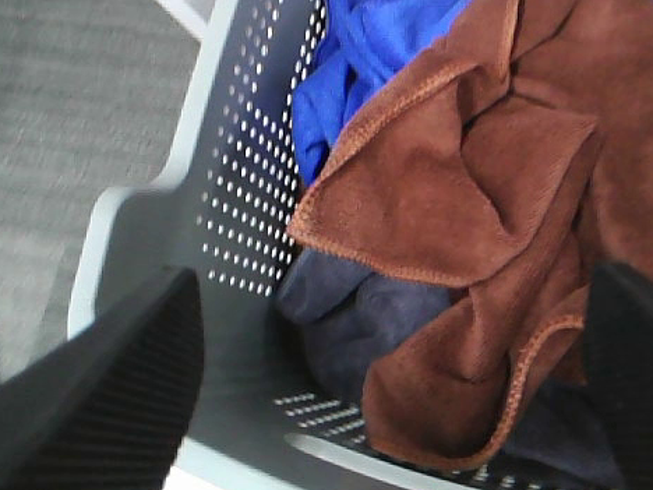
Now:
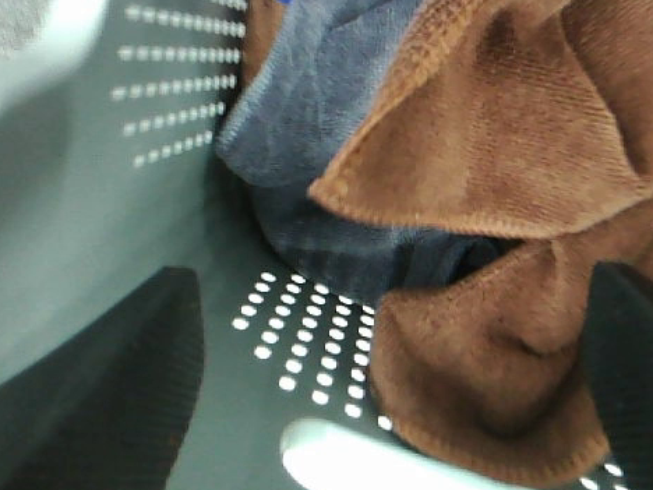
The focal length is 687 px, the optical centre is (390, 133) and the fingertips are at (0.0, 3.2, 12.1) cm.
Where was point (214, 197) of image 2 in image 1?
[276, 342]
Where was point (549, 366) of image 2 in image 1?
[480, 389]
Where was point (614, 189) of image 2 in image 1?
[496, 244]
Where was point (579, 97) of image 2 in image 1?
[466, 189]
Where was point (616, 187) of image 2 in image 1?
[497, 243]
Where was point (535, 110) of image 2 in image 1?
[440, 201]
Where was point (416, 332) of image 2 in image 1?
[389, 377]
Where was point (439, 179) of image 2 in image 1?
[374, 235]
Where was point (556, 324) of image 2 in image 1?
[480, 353]
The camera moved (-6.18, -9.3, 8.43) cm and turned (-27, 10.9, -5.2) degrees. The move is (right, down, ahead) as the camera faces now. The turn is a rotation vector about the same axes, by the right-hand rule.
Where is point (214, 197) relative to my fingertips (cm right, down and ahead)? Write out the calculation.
In image 1: (276, 342)
Lens distortion: small
Without the rotation = (276, 342) rotated by (27, -10.9, 5.2) degrees = (134, -5)
Disparity in y = -5 − 197 = -202 px
Pixels from centre = -5 − 133 = -138 px
Depth = (focal length × move down − pixels from centre × move ahead) ÷ disparity = (687 × (-9.3) − (-138) × 8.43) ÷ (-202) = (-6389.1 − (-1163.34)) ÷ (-202) = -5225.76 ÷ (-202) = 25.9 cm
Right of the camera = (x − centre x) × depth ÷ focal length = (214 − 390) × 25.9 ÷ 687 = -6.6 cm
Down from the camera = (y − centre y) × depth ÷ focal length = (197 − 133) × 25.9 ÷ 687 = 2.4 cm
From the fingertips = (right, down, depth) − fingertips = (-6.6, 2.4, 25.9) − (0.0, 3.2, 12.1) = (-6.6, -0.8, 13.8) cm
Between the fingers? no
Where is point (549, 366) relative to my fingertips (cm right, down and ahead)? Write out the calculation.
In image 1: (480, 389)
Lens distortion: small
Without the rotation = (480, 389) rotated by (27, -10.9, 5.2) degrees = (337, 54)
Disparity in y = 54 − 366 = -312 px
Pixels from centre = 54 − 133 = -79 px
Depth = (focal length × move down − pixels from centre × move ahead) ÷ disparity = (687 × (-9.3) − (-79) × 8.43) ÷ (-312) = (-6389.1 − (-665.97)) ÷ (-312) = -5723.13 ÷ (-312) = 18.3 cm
Right of the camera = (x − centre x) × depth ÷ focal length = (549 − 390) × 18.3 ÷ 687 = 4.2 cm
Down from the camera = (y − centre y) × depth ÷ focal length = (366 − 133) × 18.3 ÷ 687 = 6.2 cm
From the fingertips = (right, down, depth) − fingertips = (4.2, 6.2, 18.3) − (0.0, 3.2, 12.1) = (4.2, 3.0, 6.2) cm
Between the fingers? no
